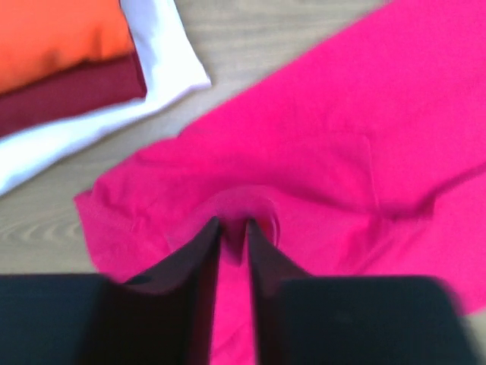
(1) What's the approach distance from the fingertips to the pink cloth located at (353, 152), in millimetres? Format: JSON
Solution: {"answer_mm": 86}
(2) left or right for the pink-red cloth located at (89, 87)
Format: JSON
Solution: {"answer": "left"}
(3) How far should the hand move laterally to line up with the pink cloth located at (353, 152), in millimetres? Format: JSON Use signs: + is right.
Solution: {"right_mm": 90}
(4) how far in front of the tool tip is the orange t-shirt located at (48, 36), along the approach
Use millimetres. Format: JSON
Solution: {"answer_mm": 72}
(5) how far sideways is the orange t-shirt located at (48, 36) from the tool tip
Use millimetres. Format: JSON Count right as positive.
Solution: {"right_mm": -93}
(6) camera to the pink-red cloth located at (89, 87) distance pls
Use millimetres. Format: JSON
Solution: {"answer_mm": 185}
